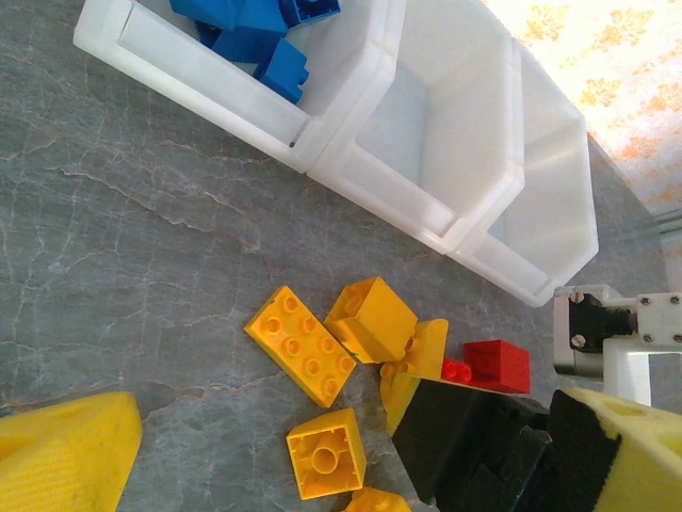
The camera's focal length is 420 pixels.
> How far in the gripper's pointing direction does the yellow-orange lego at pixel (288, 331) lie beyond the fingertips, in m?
roughly 0.114 metres
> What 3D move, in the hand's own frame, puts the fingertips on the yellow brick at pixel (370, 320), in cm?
right: 1.6 centimetres, then down: 6.0 centimetres, then forward: 12.4 centimetres
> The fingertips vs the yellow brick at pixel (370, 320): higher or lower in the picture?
lower
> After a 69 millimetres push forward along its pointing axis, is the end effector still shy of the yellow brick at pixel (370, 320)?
yes
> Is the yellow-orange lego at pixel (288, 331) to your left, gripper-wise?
yes
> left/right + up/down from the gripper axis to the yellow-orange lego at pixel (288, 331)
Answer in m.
left: 0.028 metres, then down: 0.060 metres
